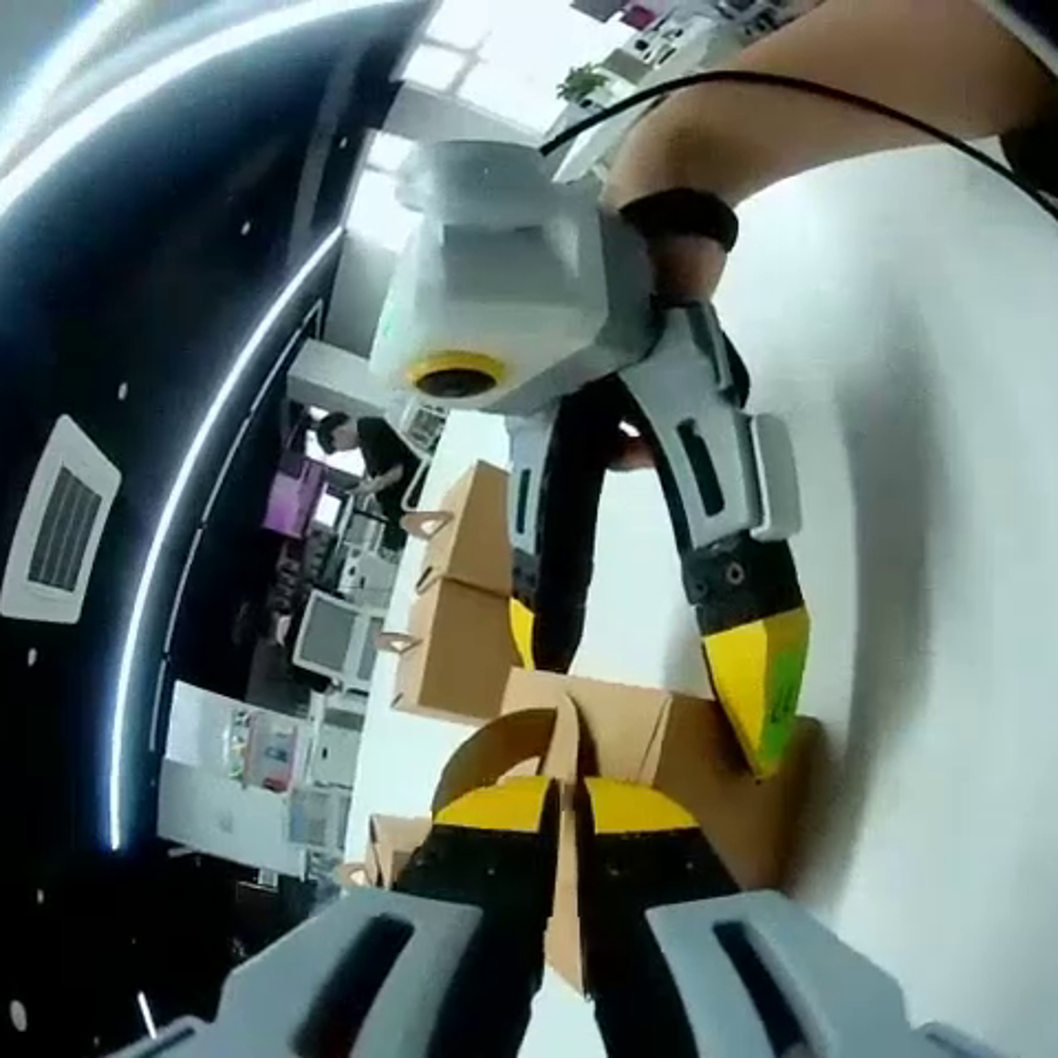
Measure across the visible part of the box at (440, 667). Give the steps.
True size ≈ 10.1 cm
Opposite edges: (424, 716), (469, 587)
Apparent size = sqrt((469 - 424)^2 + (716 - 587)^2) = 137 px
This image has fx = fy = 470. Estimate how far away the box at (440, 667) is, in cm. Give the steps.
Depth = focal length * true size / apparent size = 470 * 10.1 / 137 = 34.6 cm
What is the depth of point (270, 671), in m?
4.107
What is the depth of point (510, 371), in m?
0.124
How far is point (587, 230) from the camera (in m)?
0.104
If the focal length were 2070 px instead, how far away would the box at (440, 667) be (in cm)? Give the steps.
Depth = focal length * true size / apparent size = 2070 * 10.1 / 137 = 152.6 cm
